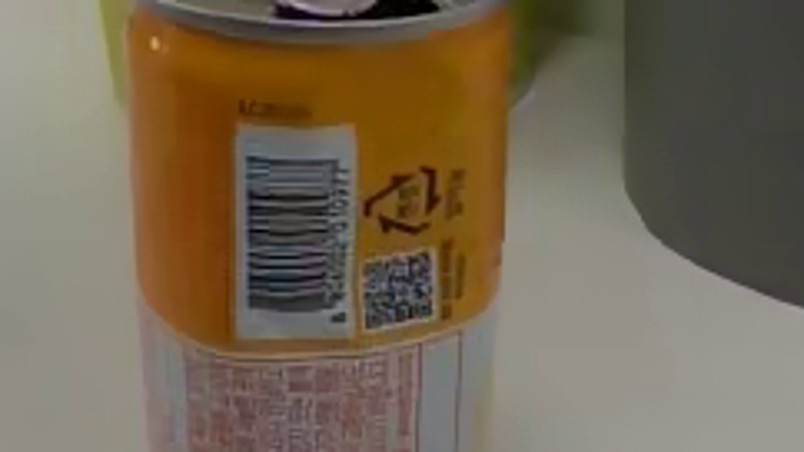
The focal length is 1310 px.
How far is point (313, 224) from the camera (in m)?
0.161
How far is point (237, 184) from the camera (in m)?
0.158
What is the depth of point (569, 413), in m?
0.313
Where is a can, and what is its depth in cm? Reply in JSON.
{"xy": [317, 171], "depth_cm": 15.8}
